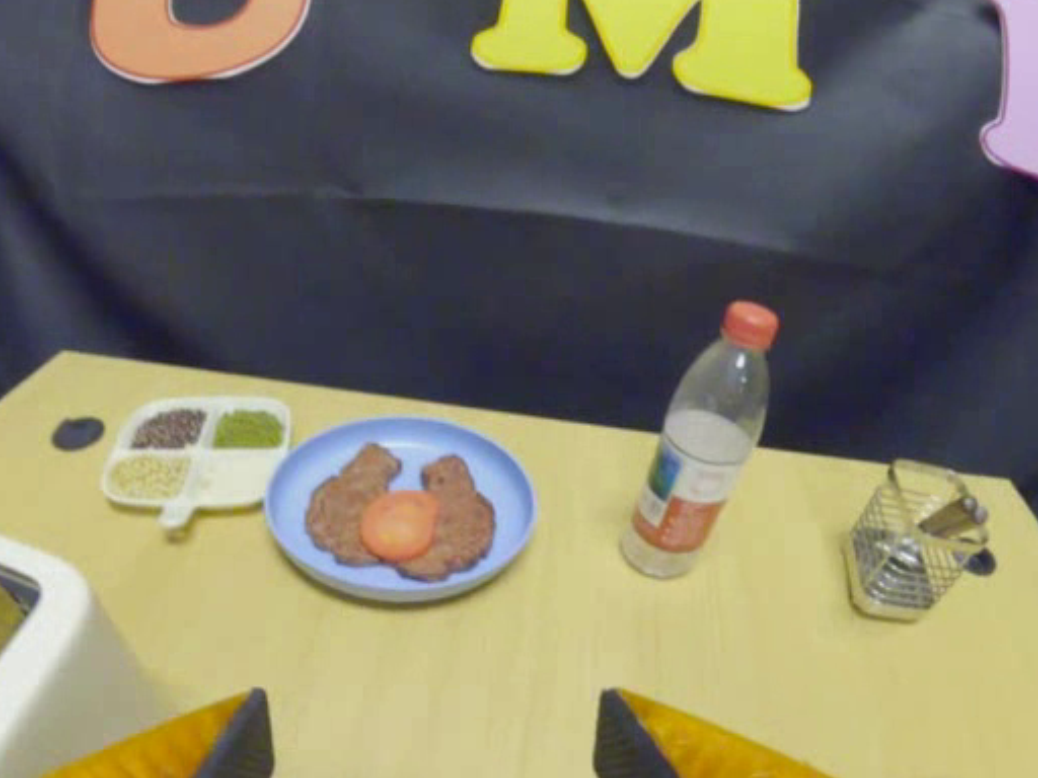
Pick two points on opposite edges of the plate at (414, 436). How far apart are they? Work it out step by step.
True size ≈ 20.5 cm
Edge pixels: (266, 510), (536, 510)
Apparent size = 536 − 266 = 270 px
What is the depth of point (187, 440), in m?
0.545
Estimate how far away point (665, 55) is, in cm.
54.1
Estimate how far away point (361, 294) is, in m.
0.730
